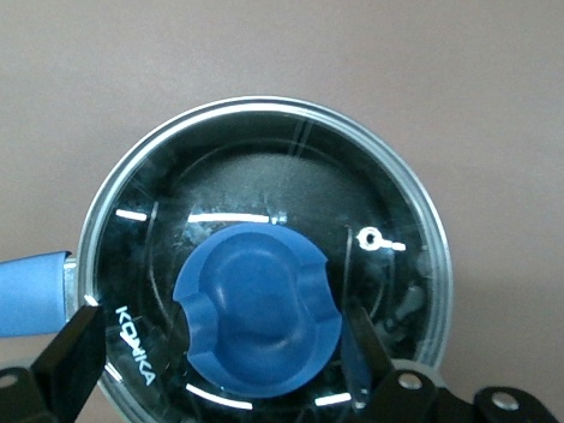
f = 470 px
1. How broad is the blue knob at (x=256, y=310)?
about 5.1 centimeters
